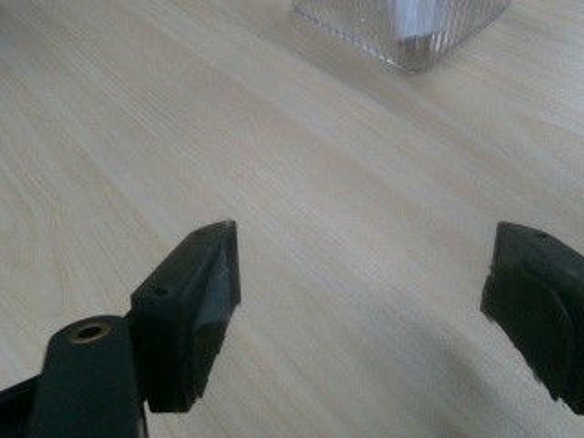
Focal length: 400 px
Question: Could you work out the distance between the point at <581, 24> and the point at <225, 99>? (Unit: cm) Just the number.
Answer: 18.5

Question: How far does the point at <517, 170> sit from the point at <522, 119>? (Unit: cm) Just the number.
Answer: 2.9

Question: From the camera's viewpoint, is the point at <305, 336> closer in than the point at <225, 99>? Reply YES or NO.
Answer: YES

